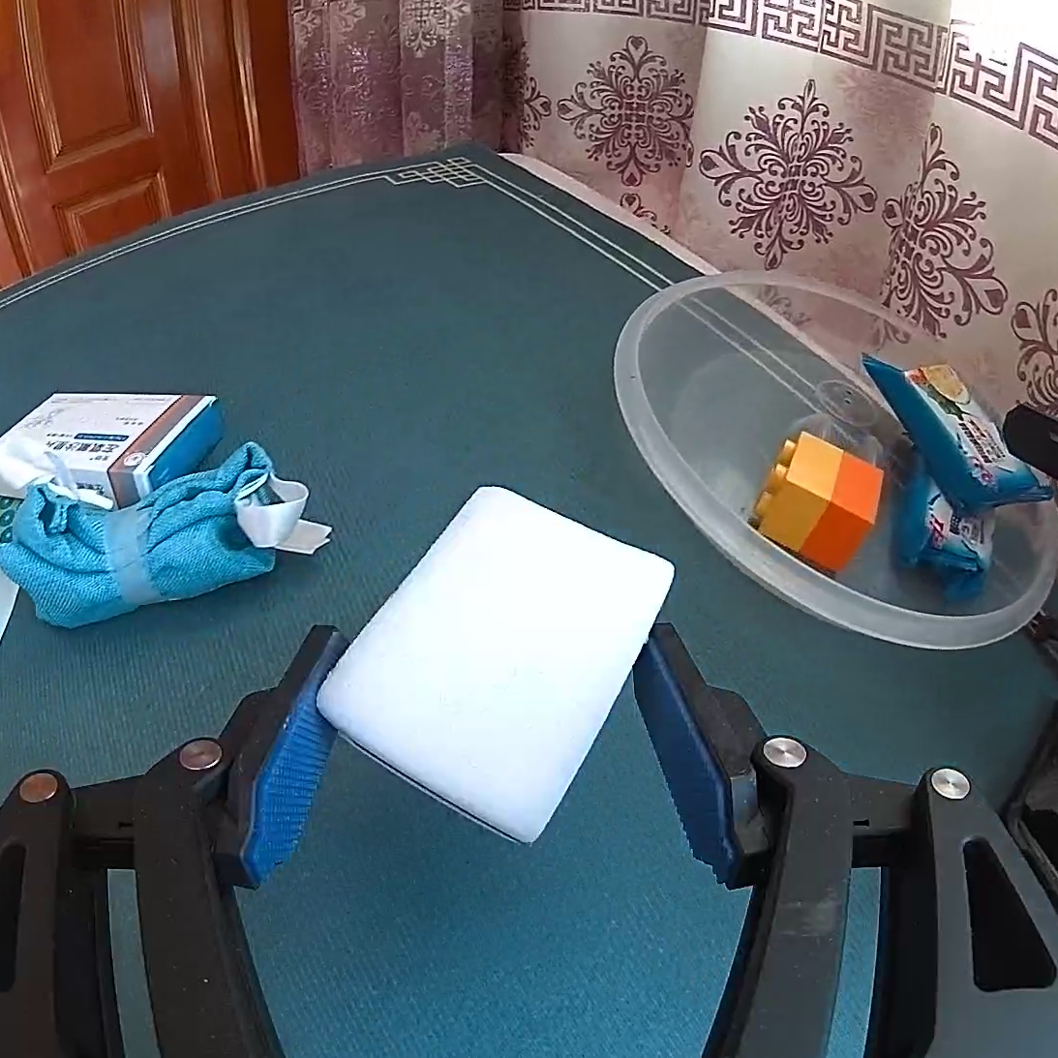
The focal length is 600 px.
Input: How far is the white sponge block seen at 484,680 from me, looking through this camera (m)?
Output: The white sponge block seen at 484,680 sits 0.097m from the camera.
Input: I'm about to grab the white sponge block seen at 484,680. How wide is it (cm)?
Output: The real width of the white sponge block seen at 484,680 is roughly 4.4cm.
